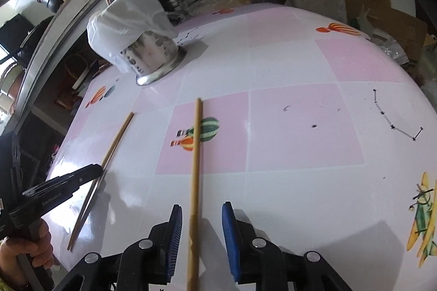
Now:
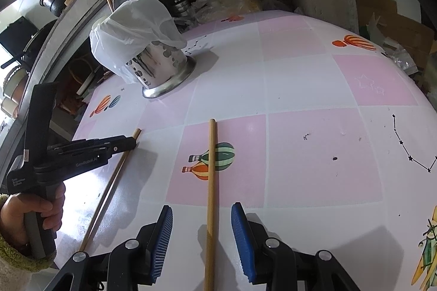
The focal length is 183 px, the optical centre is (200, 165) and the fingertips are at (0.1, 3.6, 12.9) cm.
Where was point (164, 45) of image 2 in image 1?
[156, 35]
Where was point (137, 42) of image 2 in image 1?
[131, 32]
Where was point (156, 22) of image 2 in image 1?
[149, 14]
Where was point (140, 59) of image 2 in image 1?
[133, 48]
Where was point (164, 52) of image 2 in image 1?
[156, 42]
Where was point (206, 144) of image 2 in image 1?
[192, 120]
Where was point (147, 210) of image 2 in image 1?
[138, 183]
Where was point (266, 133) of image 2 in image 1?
[249, 108]
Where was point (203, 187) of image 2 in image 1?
[188, 157]
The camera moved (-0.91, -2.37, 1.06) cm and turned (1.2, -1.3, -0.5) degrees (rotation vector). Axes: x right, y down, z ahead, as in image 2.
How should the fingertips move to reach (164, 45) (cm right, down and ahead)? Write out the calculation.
Same point in image 1: (156, 35)
Lens distortion: too large to triangulate
Estimated depth: about 23.4 cm
Right of the camera: about -5.6 cm
Down from the camera: about -18.5 cm
Offset = (right, down, depth) - fingertips = (-5.6, -18.5, 23.4) - (0.1, 3.6, 12.9) = (-5.7, -22.1, 10.5) cm
Between the fingers? no
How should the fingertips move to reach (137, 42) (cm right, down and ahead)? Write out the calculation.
Same point in image 1: (131, 32)
Lens distortion: too large to triangulate
Estimated depth: about 20.0 cm
Right of the camera: about -8.7 cm
Down from the camera: about -17.0 cm
Offset = (right, down, depth) - fingertips = (-8.7, -17.0, 20.0) - (0.1, 3.6, 12.9) = (-8.8, -20.6, 7.1) cm
Between the fingers? no
